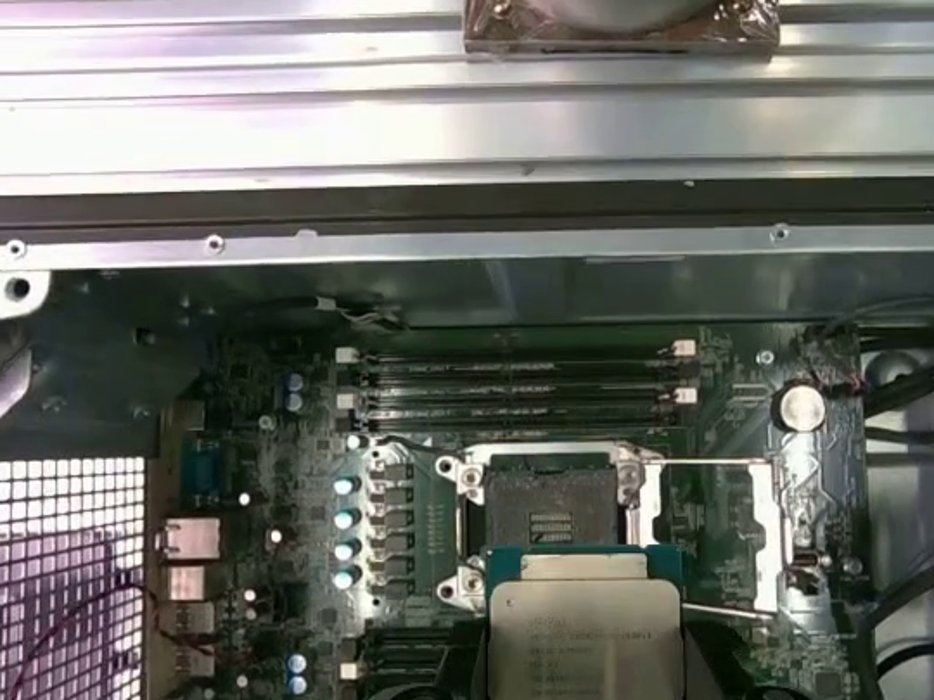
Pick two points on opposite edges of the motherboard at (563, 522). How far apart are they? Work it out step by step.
Actual size ≈ 30.3 cm
Opposite edges: (165, 522), (867, 522)
Size in pixels = 867 − 165 = 702 px
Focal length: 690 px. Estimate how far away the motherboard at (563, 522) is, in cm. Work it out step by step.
Depth = focal length × actual size / size in pixels = 690 × 30.3 / 702 = 29.8 cm
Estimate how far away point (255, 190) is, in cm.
16.7
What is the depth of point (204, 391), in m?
0.310
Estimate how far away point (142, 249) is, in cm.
16.7
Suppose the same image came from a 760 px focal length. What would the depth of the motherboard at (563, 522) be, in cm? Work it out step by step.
Depth = focal length × actual size / size in pixels = 760 × 30.3 / 702 = 32.8 cm
